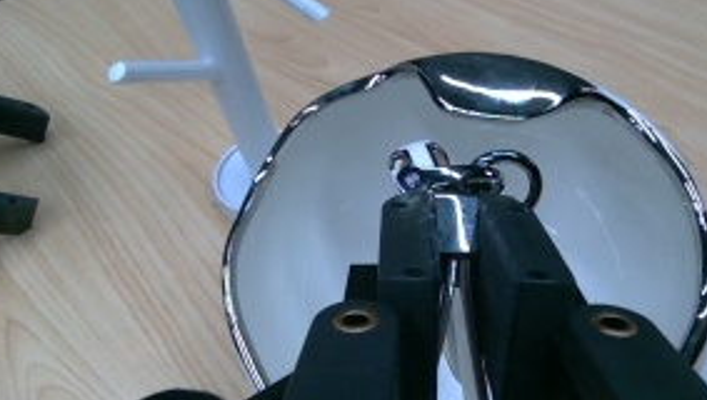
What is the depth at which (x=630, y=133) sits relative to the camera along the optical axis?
0.448 feet

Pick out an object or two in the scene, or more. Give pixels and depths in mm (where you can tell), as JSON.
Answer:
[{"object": "ring", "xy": [480, 176]}, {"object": "white bowl", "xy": [615, 208], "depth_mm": 152}]

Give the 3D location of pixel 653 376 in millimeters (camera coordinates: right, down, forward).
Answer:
(34, 20, 58)

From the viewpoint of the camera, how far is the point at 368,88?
16.6 centimetres

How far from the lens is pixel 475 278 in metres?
0.097

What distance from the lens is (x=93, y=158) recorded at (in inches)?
13.22

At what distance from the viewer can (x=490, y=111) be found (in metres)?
0.136

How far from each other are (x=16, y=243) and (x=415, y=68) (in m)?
0.252

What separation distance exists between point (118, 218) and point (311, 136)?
0.557 feet

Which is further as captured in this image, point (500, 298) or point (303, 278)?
point (303, 278)

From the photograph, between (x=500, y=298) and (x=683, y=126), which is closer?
(x=500, y=298)

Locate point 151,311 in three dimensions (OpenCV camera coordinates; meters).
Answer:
(-0.092, 0.052, 0.259)

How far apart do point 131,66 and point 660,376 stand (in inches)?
6.96

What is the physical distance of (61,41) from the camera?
1.397 feet

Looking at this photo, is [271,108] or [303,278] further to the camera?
[271,108]

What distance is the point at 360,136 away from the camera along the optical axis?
184 mm

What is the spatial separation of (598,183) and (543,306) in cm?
9.7

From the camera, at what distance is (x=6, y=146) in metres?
0.356
